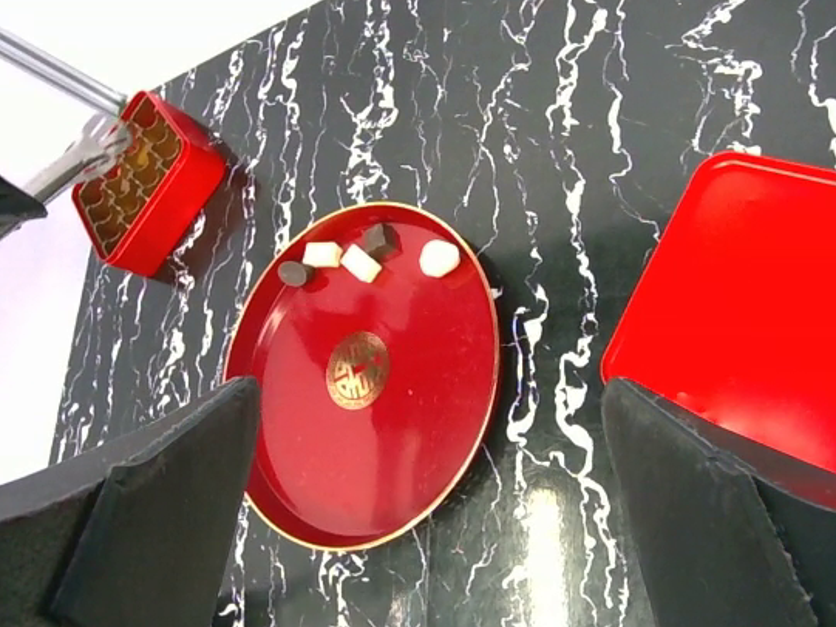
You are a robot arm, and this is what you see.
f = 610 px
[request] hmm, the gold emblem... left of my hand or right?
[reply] My answer: left.
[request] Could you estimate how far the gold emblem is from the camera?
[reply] It's 21.4 inches away.
